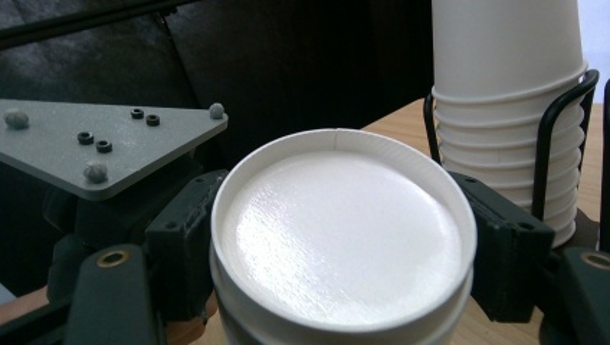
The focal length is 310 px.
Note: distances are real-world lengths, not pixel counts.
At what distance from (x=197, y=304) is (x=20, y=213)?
118.1 cm

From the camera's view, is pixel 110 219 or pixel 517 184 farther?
pixel 517 184

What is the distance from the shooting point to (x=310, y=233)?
7.2 cm

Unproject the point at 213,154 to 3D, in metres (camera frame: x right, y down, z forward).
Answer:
(-0.348, -0.067, 1.201)

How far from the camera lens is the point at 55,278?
11.2cm

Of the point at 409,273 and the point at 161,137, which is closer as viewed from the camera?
the point at 409,273

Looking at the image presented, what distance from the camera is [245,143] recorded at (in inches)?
48.77

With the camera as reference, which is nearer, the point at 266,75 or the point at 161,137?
the point at 161,137

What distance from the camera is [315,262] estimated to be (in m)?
0.07

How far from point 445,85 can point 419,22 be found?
4.753ft

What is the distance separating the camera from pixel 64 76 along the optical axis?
91.4 centimetres

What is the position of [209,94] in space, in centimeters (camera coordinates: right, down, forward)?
(-34.5, -28.4, 113.7)

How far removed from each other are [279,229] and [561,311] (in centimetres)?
5.9

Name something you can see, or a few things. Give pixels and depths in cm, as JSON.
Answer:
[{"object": "upturned paper cup", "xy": [338, 237], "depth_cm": 7.1}]

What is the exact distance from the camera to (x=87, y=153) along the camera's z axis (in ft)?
0.29

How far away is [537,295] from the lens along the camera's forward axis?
6.7 centimetres

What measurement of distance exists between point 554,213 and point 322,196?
0.21 meters

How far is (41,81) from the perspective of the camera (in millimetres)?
890
